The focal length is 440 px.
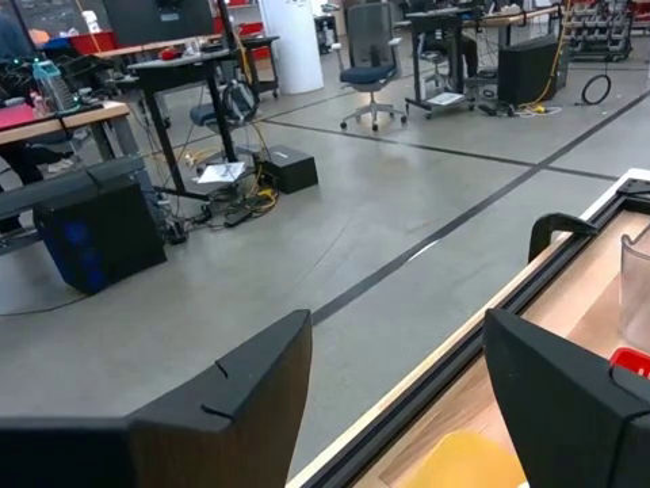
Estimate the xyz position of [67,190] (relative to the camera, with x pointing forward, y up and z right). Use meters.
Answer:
(2.248, 0.262, -1.259)

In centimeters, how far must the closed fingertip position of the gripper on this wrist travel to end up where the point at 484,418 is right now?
30.8

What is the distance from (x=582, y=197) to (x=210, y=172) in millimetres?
2531

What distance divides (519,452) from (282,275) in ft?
7.089

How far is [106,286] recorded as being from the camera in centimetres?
239.2

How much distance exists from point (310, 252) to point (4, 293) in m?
1.686

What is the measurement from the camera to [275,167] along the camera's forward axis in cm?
317.2

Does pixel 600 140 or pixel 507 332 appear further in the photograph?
pixel 600 140

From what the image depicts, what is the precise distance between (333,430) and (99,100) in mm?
2193

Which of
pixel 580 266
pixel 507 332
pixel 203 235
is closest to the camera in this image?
pixel 507 332

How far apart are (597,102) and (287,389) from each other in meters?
4.911

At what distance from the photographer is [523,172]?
9.423 feet

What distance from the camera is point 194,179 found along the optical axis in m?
3.342

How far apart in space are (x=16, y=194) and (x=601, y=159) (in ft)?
11.351

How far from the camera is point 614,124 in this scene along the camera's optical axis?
11.263 feet

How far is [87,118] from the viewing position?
2.314 m

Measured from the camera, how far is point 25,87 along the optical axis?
95.69 inches

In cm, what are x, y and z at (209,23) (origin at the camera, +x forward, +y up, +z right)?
(288.3, 141.4, -73.8)

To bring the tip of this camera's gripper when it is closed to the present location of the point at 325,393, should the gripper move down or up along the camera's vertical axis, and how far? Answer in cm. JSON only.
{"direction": "down", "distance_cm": 49.5}

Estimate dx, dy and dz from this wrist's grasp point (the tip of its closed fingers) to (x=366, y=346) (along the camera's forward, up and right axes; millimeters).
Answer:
(1566, -372, 142)

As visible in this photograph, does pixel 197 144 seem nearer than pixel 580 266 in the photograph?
No

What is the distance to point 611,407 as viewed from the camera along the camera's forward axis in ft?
0.188

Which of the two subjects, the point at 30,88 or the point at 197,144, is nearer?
the point at 30,88

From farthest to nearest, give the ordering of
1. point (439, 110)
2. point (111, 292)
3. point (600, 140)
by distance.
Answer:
point (439, 110)
point (600, 140)
point (111, 292)

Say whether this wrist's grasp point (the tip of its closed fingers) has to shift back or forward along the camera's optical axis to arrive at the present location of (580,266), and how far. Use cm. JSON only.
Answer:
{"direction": "forward", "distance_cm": 41.6}

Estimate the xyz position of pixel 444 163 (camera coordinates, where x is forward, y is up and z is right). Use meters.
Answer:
(3.206, 0.600, 0.895)

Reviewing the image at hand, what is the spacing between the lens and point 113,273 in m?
2.394
